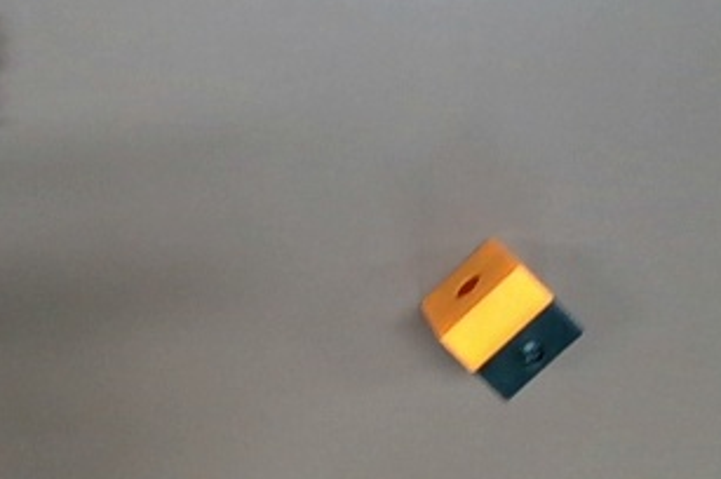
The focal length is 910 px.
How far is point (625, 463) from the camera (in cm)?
70.3
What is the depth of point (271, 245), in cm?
66.9
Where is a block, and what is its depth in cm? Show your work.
Pixel: (492, 311)
Endpoints: (454, 273), (542, 368)
Size in the image = √((542 - 454)² + (368 - 273)²) = 129 px
Physical size ≈ 8.8 cm
Distance from the camera = focal length · physical size / size in the image = 910 · 8.8 / 129 = 62.1 cm
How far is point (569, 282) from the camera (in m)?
0.673
